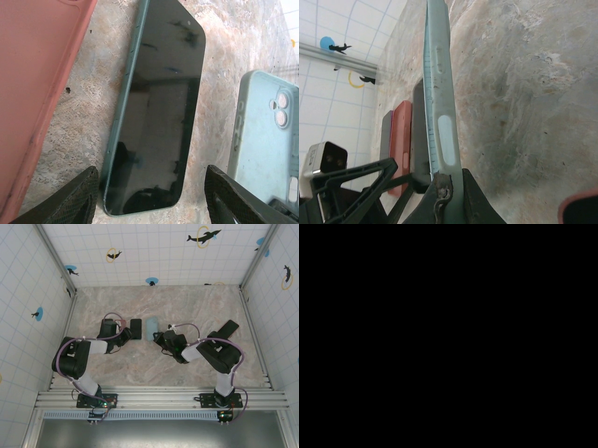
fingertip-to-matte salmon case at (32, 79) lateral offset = 48 mm left
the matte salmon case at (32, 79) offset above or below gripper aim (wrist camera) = 51 mm up
